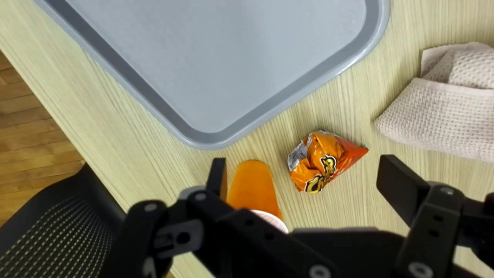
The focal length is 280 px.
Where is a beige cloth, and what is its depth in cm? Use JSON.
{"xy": [447, 108], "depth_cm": 30.5}
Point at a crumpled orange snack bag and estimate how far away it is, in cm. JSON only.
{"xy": [326, 160], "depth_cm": 35.8}
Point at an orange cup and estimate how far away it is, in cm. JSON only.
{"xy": [253, 185], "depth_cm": 36.7}
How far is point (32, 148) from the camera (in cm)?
132.0
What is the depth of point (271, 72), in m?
0.35
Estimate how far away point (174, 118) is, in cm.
38.3
